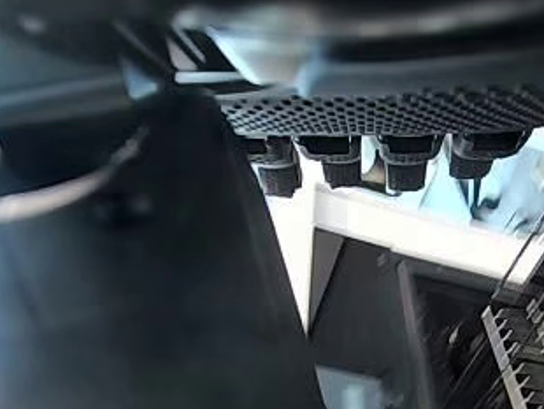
Q: the depth at the spot at pixel 218,401?
A: 60mm
Q: the depth at the spot at pixel 100,78?
A: 58mm
Q: the depth at the spot at pixel 85,32?
A: 56mm
Q: the depth at the spot at pixel 379,48?
A: 55mm
Q: the depth at the spot at pixel 223,325?
A: 61mm
Q: the depth at the spot at pixel 113,13?
A: 54mm
Q: What's the depth of the spot at pixel 251,106 in this frame?
A: 88mm
